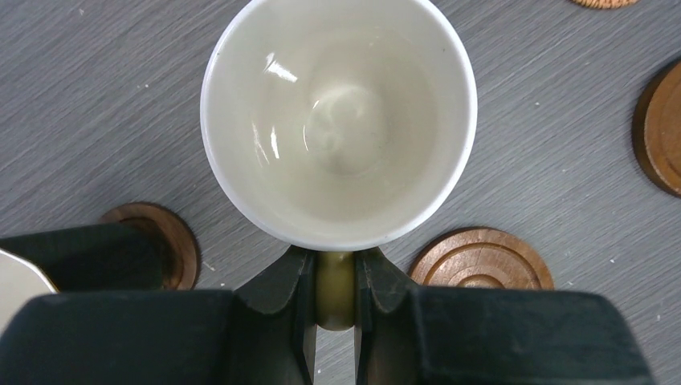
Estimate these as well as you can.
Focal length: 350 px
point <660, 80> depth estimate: 239 millimeters
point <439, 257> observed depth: 253 millimeters
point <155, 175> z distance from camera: 265 millimeters
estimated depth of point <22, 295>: 149 millimeters
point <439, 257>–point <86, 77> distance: 299 millimeters
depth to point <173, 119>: 262 millimeters
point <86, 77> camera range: 262 millimeters
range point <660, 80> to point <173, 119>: 351 millimeters
